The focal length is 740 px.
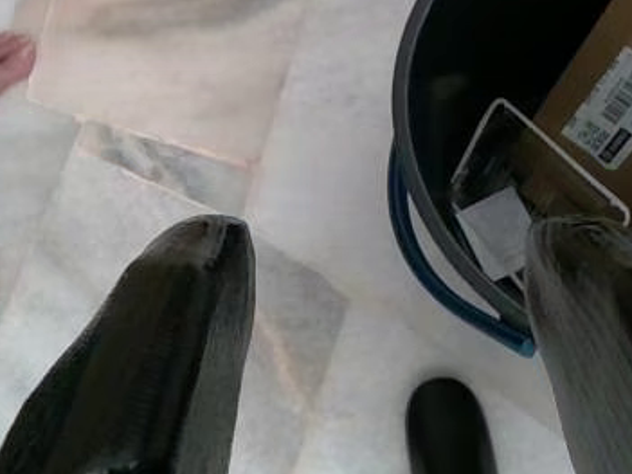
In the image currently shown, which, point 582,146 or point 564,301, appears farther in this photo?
point 582,146

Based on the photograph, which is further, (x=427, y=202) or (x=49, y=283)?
(x=49, y=283)

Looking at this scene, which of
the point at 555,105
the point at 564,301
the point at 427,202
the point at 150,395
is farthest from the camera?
the point at 555,105

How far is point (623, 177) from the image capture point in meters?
0.56

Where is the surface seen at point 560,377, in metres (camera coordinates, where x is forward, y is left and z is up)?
(0.094, -0.031, -0.018)

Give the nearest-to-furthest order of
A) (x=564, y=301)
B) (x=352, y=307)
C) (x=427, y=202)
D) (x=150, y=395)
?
1. (x=150, y=395)
2. (x=564, y=301)
3. (x=427, y=202)
4. (x=352, y=307)

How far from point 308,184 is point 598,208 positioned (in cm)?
26.8

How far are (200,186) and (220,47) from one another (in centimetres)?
14.9

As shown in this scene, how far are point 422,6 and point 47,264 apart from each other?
19.64 inches

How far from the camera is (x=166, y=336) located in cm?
6.9

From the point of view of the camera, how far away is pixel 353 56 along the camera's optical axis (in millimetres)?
726

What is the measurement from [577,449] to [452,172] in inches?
23.26

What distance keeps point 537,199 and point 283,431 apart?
0.31m

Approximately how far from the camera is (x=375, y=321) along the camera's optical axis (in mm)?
678

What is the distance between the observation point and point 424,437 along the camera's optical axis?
0.63 meters

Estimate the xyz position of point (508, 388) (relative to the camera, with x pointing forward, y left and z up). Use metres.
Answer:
(0.650, -0.169, -0.132)

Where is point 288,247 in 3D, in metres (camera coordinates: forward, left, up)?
(0.703, 0.027, -0.009)

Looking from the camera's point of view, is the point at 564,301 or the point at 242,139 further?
the point at 242,139

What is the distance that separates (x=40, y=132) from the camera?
2.532 feet

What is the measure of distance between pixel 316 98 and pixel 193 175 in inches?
5.69

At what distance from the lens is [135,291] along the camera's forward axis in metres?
0.07

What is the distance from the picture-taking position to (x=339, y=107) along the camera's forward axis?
28.33 inches

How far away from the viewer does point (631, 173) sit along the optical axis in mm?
556
